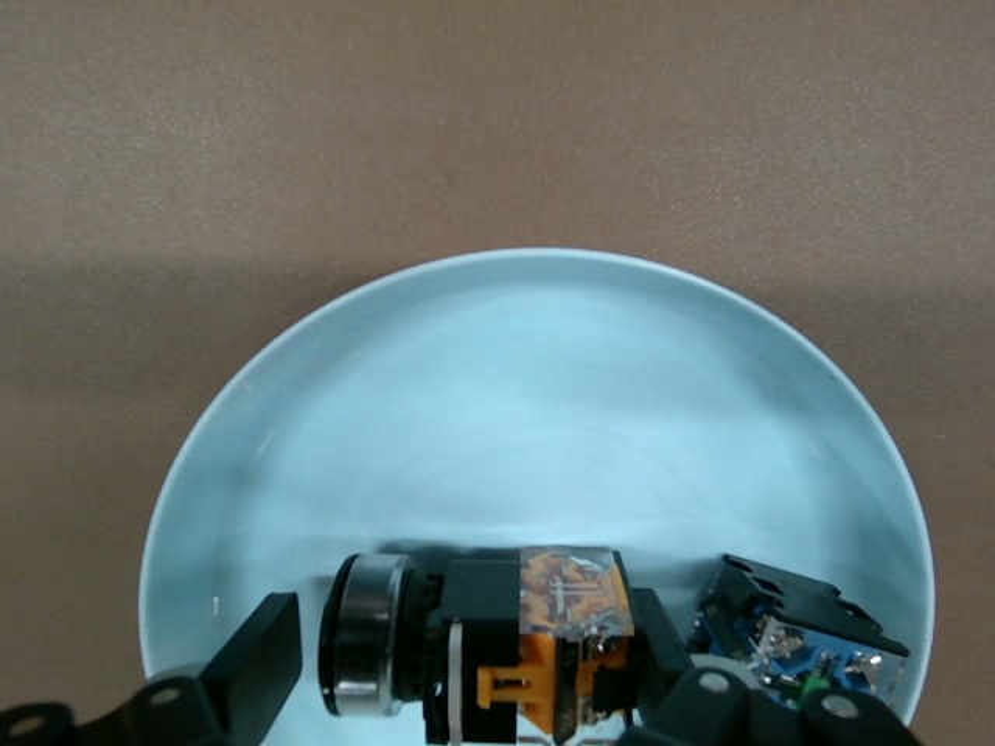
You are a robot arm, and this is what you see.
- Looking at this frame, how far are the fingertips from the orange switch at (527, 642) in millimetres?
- 46 millimetres
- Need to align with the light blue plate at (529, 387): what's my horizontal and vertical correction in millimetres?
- 17 millimetres right, 62 millimetres up
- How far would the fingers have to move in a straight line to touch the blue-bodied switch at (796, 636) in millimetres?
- 82 millimetres
